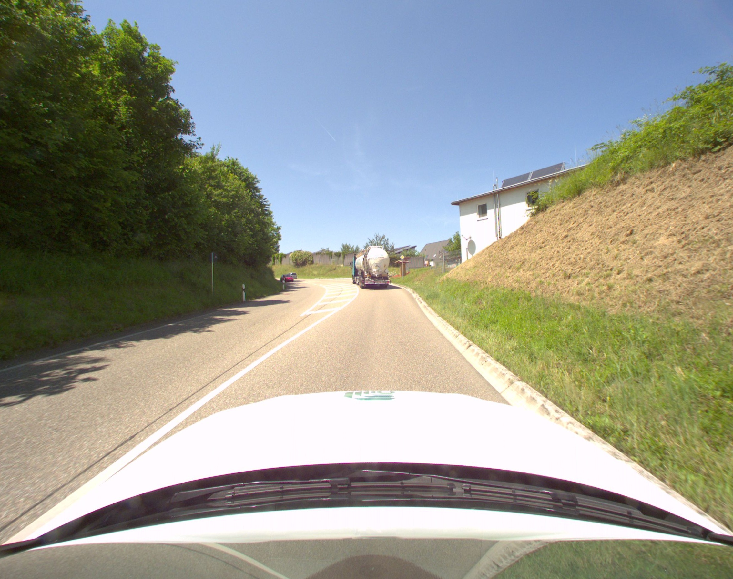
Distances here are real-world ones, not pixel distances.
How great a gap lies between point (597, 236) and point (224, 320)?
11.3m

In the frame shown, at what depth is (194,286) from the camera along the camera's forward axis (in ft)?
53.7

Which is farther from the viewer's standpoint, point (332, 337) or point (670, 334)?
point (332, 337)

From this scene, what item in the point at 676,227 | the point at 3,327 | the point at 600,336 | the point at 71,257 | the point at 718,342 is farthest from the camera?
the point at 71,257

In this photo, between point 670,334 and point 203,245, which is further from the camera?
point 203,245

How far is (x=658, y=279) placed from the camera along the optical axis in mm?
4965

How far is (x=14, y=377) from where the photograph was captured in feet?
16.2

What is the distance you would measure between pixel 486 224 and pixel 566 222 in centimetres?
1448

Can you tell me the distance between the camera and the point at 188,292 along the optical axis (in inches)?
611

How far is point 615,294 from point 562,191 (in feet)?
25.3

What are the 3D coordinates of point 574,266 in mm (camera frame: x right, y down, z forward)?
(4746, -526, 7155)

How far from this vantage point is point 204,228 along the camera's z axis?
2059 cm

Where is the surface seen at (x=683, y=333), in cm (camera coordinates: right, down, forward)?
(364, 50, 366)

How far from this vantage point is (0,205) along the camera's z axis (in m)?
7.97

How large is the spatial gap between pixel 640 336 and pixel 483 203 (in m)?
21.6

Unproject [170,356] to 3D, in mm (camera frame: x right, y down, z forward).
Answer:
(-3707, 1249, 5990)

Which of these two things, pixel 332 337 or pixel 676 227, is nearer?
pixel 676 227

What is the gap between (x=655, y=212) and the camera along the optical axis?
6.41 metres

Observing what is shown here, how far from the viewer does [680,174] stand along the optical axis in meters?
6.62

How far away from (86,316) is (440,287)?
47.6 feet

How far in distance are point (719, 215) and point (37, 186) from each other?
1603cm

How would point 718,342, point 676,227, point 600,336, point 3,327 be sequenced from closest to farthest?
1. point 718,342
2. point 600,336
3. point 676,227
4. point 3,327

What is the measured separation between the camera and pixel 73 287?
9.58 metres
